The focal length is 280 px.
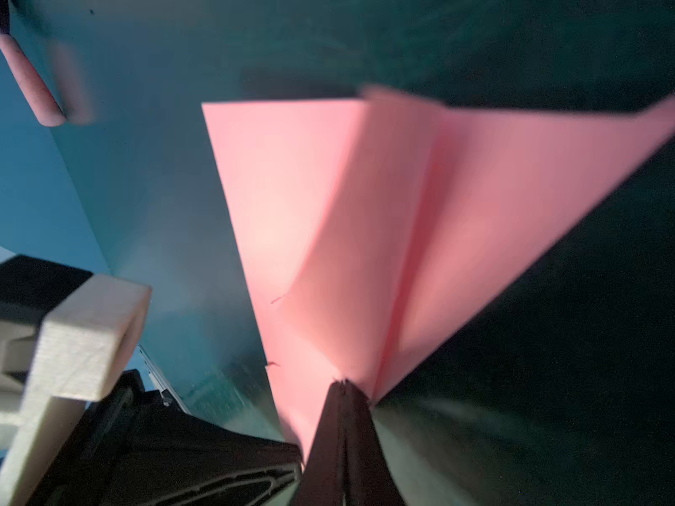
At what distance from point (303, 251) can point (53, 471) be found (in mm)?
130

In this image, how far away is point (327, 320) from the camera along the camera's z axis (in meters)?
0.09

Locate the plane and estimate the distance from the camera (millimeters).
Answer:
(370, 219), 65 millimeters

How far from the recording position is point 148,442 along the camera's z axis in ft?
0.41

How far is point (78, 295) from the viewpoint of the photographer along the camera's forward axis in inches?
3.83

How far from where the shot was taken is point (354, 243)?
0.235 ft

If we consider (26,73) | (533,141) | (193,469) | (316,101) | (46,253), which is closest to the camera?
(533,141)

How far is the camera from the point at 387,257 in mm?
67

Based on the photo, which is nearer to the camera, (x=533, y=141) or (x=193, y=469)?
(x=533, y=141)

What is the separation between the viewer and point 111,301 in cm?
10.2

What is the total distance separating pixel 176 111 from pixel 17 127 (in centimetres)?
70.0

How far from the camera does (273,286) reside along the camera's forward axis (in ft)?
0.36

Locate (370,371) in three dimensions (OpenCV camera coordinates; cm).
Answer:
(1.0, 3.3, 8.7)

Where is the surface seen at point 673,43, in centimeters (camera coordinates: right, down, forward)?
(3.7, -2.2, 3.0)

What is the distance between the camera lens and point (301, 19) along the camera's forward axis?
0.192 feet

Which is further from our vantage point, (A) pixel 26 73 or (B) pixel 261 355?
(A) pixel 26 73

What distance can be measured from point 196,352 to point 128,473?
0.14 meters

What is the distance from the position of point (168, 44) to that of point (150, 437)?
0.15 meters
